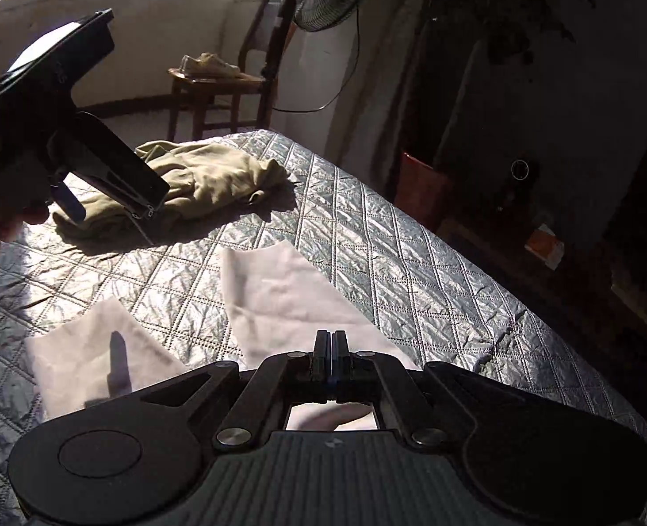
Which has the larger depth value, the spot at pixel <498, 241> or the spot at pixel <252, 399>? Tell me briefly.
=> The spot at pixel <498, 241> is further away.
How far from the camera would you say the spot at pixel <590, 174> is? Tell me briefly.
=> I'd estimate 73.5 cm.
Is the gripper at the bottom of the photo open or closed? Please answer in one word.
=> Closed
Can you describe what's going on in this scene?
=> A black gripper reaches over a shiny silver quilted surface where pale cloths and a crumpled olive garment are lying in strong sunlight. Another black device is held at the left edge. Behind the surface are a wooden chair, part of a fan and a reddish plant pot, with the right side of the room in deep shadow.
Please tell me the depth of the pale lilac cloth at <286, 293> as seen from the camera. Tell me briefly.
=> Depth: 35.7 cm.
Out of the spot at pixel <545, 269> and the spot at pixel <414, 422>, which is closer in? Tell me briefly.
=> Closer: the spot at pixel <414, 422>
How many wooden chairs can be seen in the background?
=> There is one wooden chair in the background.
